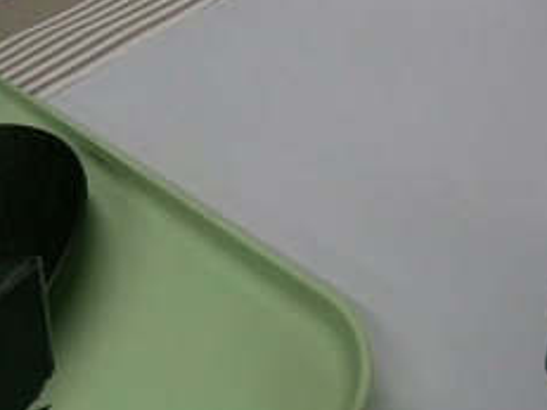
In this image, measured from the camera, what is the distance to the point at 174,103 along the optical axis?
1.009ft

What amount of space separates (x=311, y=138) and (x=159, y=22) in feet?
0.71

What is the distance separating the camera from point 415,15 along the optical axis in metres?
0.33

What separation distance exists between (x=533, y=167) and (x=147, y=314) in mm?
163

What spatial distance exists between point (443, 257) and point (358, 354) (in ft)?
0.18

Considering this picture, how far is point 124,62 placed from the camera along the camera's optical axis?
14.38 inches

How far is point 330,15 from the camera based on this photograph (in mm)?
357

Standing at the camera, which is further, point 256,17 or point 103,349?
point 256,17

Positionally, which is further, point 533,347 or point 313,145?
point 313,145

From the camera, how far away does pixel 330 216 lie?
0.696 ft

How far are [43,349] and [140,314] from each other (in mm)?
107

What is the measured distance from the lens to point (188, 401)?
0.16 m

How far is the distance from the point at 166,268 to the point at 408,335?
95mm

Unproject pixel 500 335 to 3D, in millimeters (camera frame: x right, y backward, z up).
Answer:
(70, -160, -40)

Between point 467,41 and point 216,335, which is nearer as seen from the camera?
point 216,335

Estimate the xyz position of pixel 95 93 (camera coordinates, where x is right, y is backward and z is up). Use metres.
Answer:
(-0.117, -0.338, 0.073)

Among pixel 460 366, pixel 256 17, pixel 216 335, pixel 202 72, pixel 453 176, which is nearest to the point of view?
pixel 460 366

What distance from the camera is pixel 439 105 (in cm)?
25.7

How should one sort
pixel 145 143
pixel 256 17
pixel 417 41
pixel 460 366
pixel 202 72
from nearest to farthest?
pixel 460 366 → pixel 145 143 → pixel 417 41 → pixel 202 72 → pixel 256 17

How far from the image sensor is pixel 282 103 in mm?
284

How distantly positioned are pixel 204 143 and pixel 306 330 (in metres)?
0.13

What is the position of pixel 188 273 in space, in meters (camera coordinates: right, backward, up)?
(-0.033, -0.199, -0.027)

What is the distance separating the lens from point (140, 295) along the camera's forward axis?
7.68 inches
